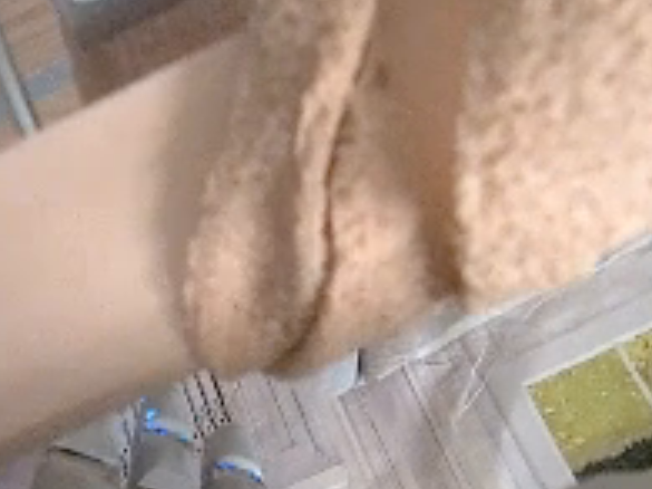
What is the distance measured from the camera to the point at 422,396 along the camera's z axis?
62.0 cm

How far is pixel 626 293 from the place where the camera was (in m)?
0.624

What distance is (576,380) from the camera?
0.595 m

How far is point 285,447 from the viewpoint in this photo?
617 millimetres

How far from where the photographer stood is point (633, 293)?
2.040ft

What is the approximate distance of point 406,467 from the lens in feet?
1.950

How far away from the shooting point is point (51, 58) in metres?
0.451
